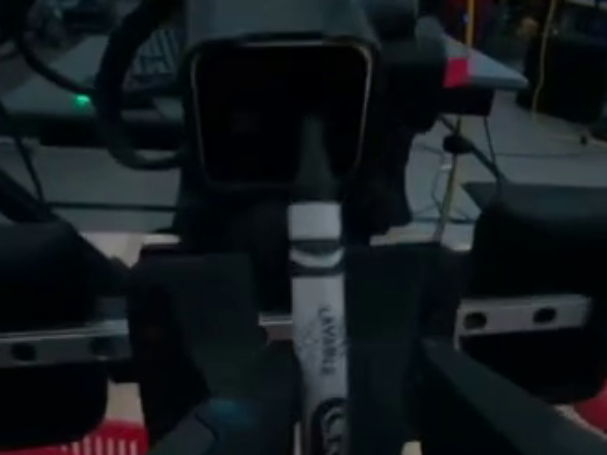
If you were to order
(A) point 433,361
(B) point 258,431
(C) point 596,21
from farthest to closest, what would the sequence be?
(C) point 596,21 → (A) point 433,361 → (B) point 258,431

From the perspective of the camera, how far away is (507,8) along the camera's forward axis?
465.1 cm

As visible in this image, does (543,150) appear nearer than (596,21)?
Yes

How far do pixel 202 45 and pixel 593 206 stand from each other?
10.9 cm

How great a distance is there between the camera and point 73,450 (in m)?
0.35

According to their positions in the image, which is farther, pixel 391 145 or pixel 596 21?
pixel 596 21

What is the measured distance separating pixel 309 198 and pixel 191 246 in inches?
2.86

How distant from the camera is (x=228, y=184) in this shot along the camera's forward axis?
15.9 centimetres

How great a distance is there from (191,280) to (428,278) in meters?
0.06

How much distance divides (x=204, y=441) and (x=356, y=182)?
107 mm

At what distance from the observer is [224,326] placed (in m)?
0.13

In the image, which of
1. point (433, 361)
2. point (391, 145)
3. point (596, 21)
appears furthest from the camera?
point (596, 21)

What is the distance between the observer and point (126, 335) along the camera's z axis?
155mm

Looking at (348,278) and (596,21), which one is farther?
(596,21)

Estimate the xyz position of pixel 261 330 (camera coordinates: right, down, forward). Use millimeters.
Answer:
(-9, 23, 132)

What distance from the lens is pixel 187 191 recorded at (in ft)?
0.54

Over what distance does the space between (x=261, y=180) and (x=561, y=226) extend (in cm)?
7.9

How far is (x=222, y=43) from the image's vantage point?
0.441 ft

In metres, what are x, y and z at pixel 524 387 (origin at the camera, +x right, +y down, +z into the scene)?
(0.066, 0.048, 0.179)

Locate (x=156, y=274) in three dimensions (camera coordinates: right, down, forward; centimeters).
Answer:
(-3.3, 1.1, 13.6)

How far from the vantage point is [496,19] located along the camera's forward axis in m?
4.71

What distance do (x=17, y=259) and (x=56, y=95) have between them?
2.766 feet

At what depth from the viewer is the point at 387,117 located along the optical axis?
0.16 metres
